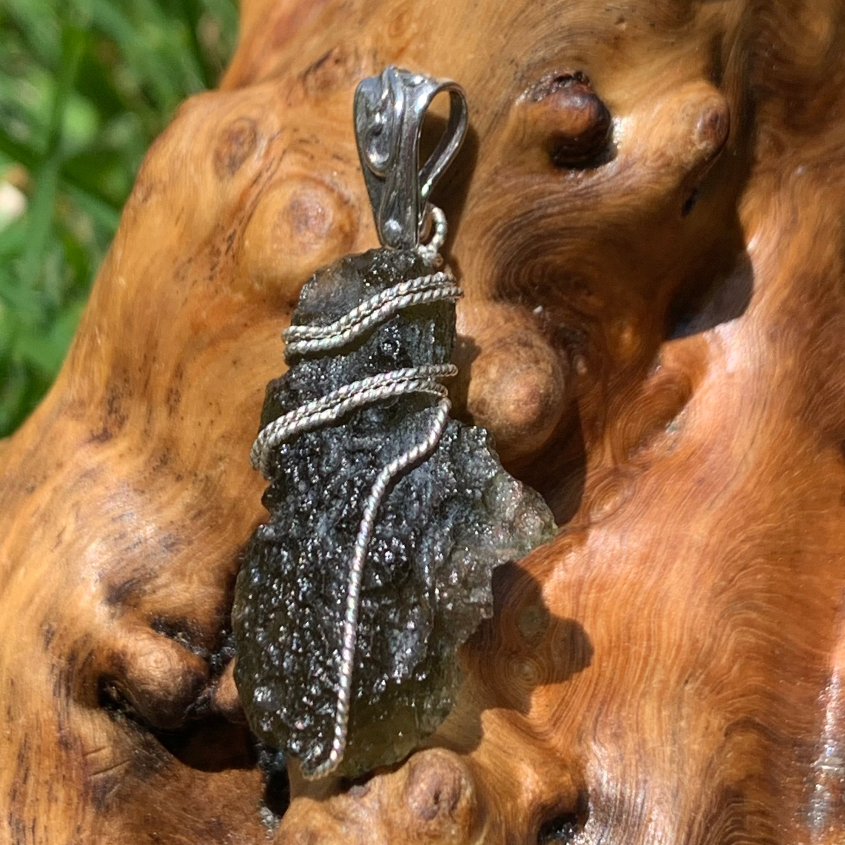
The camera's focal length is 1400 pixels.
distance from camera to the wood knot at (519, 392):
3.4 inches
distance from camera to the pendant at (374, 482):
3.2 inches
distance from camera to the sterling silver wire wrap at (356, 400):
3.3 inches
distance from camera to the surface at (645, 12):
3.5 inches
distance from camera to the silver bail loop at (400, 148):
3.4 inches
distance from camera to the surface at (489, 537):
3.2 inches
